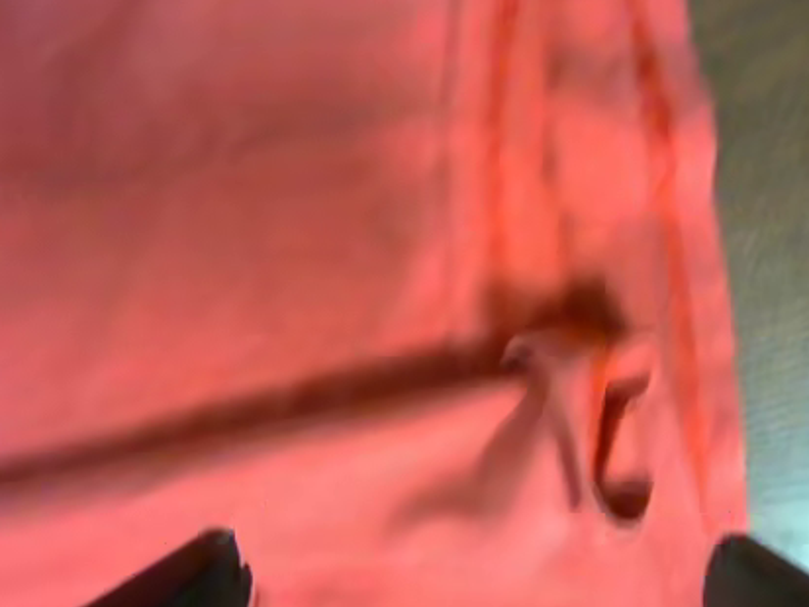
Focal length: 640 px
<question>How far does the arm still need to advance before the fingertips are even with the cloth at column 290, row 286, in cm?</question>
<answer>Looks like 11.5 cm.</answer>
